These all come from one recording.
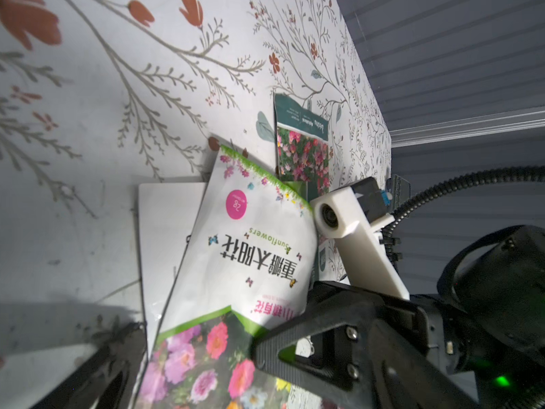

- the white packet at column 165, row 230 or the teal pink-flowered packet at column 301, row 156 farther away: the teal pink-flowered packet
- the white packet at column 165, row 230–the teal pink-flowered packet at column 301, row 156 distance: 152mm
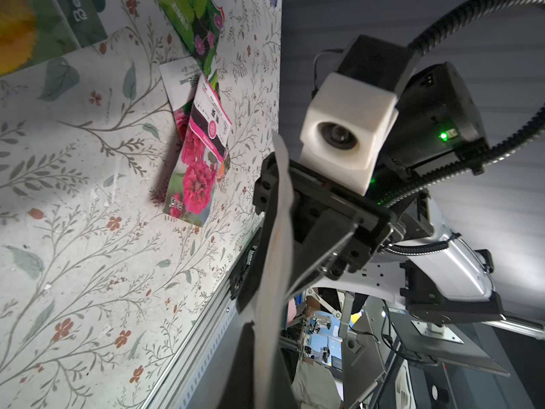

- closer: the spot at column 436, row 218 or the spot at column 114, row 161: the spot at column 114, row 161
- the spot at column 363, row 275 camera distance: 424mm
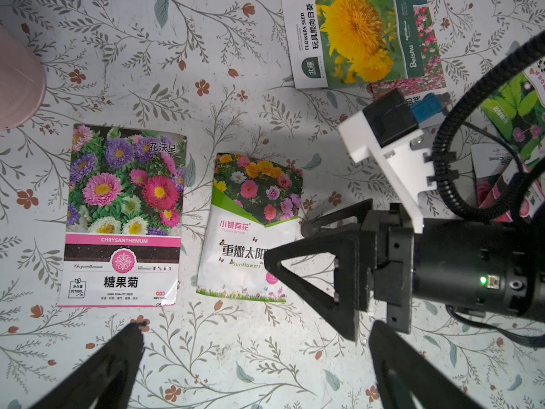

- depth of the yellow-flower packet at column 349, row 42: 300mm
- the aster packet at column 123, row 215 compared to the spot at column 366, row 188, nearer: the aster packet at column 123, row 215
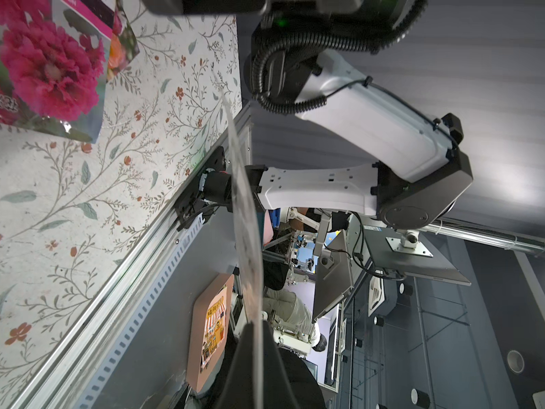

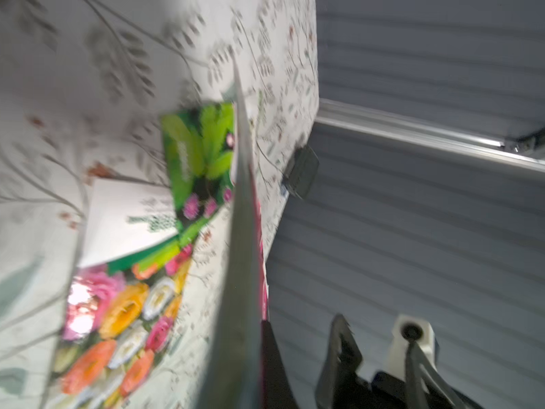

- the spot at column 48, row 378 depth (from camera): 113mm
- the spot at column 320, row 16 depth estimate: 400mm
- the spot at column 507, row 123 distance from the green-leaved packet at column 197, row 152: 615mm
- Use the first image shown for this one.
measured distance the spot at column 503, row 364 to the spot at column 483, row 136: 729mm
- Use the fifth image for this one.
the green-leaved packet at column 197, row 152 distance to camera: 176mm
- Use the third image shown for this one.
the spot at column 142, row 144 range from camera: 233mm
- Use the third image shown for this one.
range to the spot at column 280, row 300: 269mm
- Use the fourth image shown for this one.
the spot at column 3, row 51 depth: 146mm
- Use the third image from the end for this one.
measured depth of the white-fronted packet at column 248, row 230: 260mm
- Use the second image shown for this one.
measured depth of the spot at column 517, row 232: 673mm
